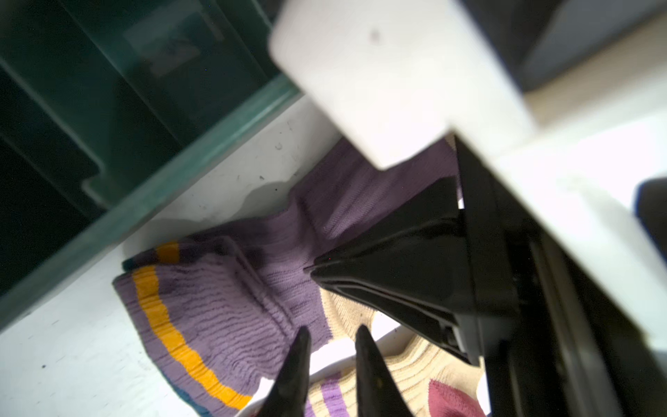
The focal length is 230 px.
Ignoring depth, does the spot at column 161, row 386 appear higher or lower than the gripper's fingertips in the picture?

In the picture, the spot at column 161, row 386 appears lower than the gripper's fingertips.

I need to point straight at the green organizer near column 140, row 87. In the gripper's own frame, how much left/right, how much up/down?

You'd move 9 centimeters left and 8 centimeters up.

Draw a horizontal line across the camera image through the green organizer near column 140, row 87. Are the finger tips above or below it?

The finger tips appear below the green organizer near column 140, row 87 in the camera image.

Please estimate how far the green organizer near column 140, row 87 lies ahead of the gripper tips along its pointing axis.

Looks like 7 centimeters.

